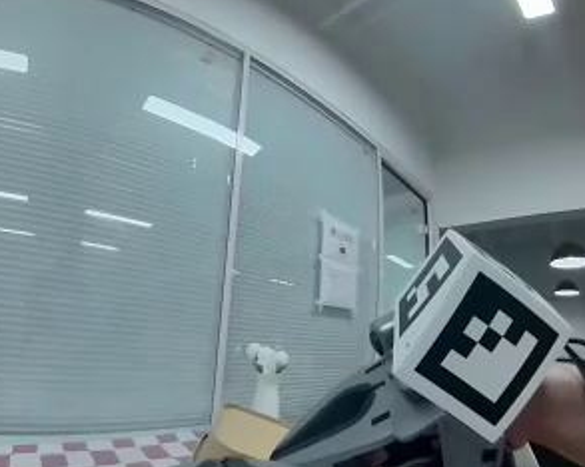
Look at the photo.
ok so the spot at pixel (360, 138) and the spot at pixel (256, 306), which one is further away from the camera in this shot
The spot at pixel (360, 138)

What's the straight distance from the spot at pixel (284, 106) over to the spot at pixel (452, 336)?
155.0 centimetres

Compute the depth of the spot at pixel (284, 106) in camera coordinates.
151.6 centimetres

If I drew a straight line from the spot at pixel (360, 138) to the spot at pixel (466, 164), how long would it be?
133.8 centimetres

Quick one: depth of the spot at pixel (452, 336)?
12.1 centimetres

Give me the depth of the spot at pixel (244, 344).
107.2 centimetres

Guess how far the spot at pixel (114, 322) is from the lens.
75.3 centimetres

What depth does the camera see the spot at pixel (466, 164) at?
271.7 centimetres

